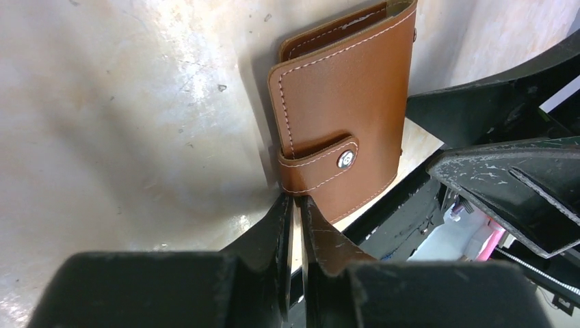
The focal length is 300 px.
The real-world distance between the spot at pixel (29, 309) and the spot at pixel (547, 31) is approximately 21 inches.
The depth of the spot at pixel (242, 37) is 4 inches.
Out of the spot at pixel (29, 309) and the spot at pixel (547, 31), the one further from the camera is the spot at pixel (547, 31).
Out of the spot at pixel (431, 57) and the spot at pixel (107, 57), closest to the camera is the spot at pixel (107, 57).
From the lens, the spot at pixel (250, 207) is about 5 inches away.
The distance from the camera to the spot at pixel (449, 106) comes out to 7 inches.
